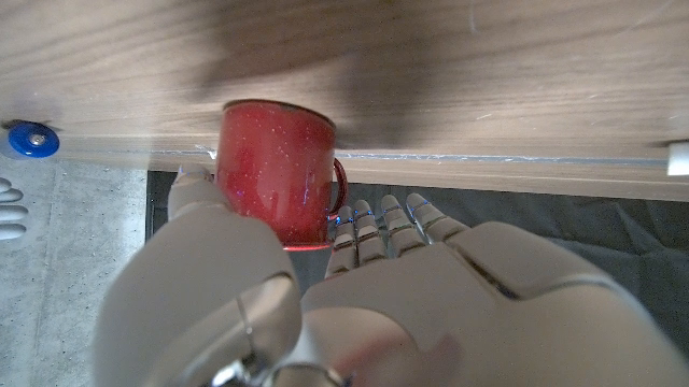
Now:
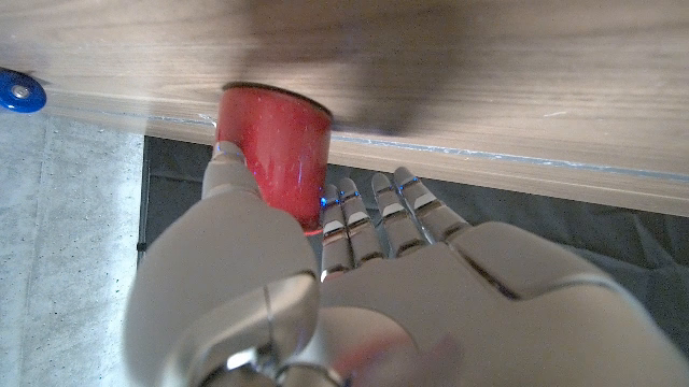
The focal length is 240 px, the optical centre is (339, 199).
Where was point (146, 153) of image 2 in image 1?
[150, 187]
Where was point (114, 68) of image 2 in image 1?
[119, 112]
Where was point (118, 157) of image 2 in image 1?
[123, 193]
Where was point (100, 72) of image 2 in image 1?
[107, 116]
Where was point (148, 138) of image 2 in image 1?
[150, 172]
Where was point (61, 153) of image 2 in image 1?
[69, 193]
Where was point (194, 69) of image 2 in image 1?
[185, 107]
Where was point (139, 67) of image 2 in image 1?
[140, 109]
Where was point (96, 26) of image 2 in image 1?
[105, 81]
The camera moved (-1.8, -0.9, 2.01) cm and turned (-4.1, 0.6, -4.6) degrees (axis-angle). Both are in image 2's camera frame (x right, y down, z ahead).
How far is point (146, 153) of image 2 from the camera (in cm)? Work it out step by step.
Match in image 1: (150, 187)
Lens distortion: small
Without the rotation = (150, 187) rotated by (4.1, -0.6, 4.6) degrees = (147, 154)
Parallax in x = 147 - 146 = 1 px, too small to triangulate
Depth by eye ≈ 75.7 cm
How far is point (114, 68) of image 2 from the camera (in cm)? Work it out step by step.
Match in image 1: (119, 112)
Lens distortion: small, but non-square pixels can throw off triangulation
Depth by eye ≈ 15.9 cm
